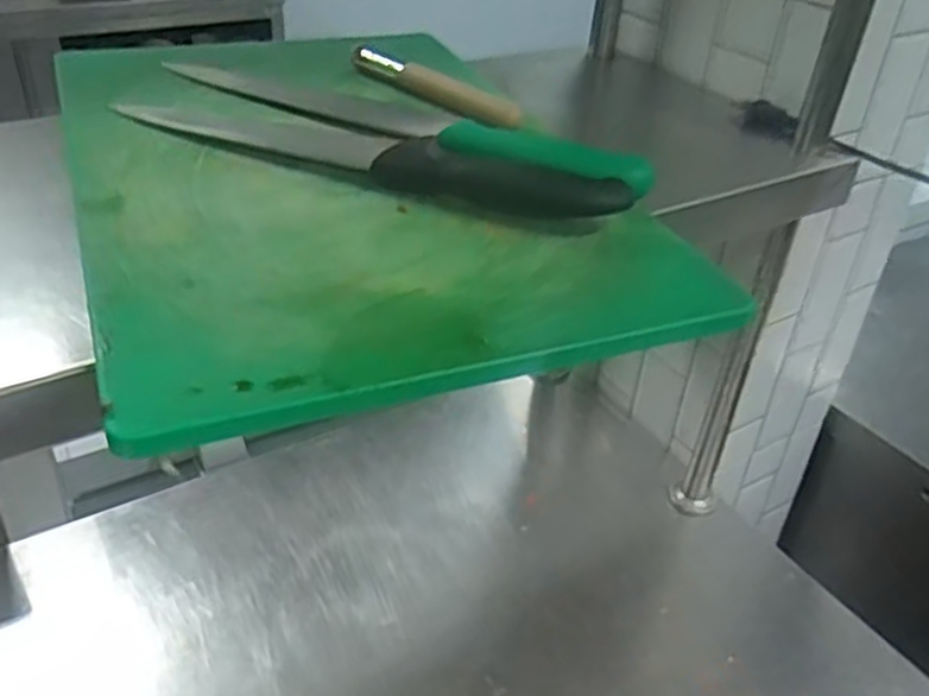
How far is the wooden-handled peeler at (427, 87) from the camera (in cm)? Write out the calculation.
Opposite edges: (353, 56), (523, 123)
Actual span parallel to the image plane ≈ 13.3 cm
Span in pixels = √((523 − 353)² + (123 − 56)²) = 183 px
Focal length ≈ 840 px
Depth = focal length × actual span / span in pixels = 840 × 13.3 / 183 = 61.0 cm
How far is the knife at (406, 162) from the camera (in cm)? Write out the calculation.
Opposite edges: (117, 105), (625, 207)
Actual span parallel to the image plane ≈ 31.4 cm
Span in pixels = √((625 − 117)² + (207 − 105)²) = 518 px
Depth = focal length × actual span / span in pixels = 840 × 31.4 / 518 = 50.9 cm
